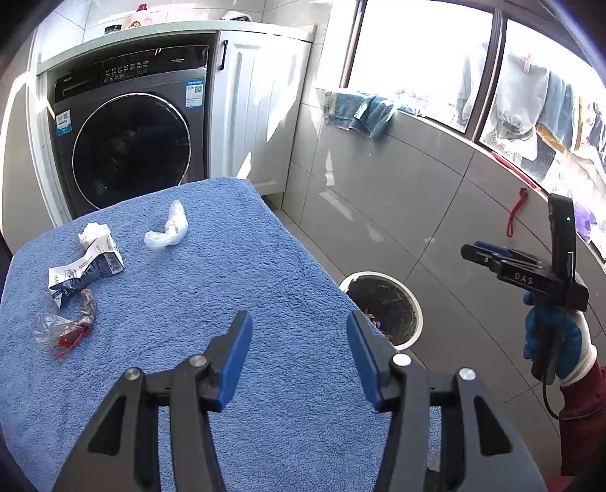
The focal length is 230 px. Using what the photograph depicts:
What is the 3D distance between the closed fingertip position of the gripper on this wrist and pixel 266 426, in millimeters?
133

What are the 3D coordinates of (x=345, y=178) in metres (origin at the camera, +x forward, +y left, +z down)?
(0.838, -0.172, -0.289)

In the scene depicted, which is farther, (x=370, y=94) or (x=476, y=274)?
(x=370, y=94)

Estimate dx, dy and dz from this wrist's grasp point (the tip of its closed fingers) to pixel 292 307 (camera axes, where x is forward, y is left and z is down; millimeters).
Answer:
(146, 8, 28)

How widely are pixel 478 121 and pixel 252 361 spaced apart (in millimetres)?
815

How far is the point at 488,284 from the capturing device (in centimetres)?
47.3

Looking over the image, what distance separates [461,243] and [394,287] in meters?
0.237

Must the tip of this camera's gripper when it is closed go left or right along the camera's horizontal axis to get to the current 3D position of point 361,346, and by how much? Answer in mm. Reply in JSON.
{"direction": "right", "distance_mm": 26}

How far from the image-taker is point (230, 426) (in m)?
0.164

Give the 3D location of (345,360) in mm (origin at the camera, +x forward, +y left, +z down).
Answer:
(234, -51, 116)

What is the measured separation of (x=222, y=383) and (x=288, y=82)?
3.502 ft

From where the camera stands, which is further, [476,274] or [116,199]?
[116,199]

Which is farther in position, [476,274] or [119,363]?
[476,274]

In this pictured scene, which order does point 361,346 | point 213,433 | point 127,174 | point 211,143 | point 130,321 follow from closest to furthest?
point 361,346, point 213,433, point 130,321, point 127,174, point 211,143

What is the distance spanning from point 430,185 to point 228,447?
70.1cm

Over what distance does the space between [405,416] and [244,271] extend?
27.7 centimetres

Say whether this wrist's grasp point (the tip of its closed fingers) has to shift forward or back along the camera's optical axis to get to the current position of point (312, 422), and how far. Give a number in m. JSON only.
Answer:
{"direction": "forward", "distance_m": 0.048}

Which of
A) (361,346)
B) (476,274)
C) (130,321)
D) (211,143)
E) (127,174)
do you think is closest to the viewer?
(361,346)

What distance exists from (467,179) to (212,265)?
0.606 meters

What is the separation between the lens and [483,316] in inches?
19.63

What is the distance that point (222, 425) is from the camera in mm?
162

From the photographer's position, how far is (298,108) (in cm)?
91.0

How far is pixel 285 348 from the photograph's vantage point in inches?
9.23

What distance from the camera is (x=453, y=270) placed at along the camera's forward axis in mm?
568

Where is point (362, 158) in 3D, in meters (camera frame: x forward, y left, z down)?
(0.735, -0.217, -0.334)

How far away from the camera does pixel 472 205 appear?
0.467 metres

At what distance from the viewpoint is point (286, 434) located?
0.167 meters
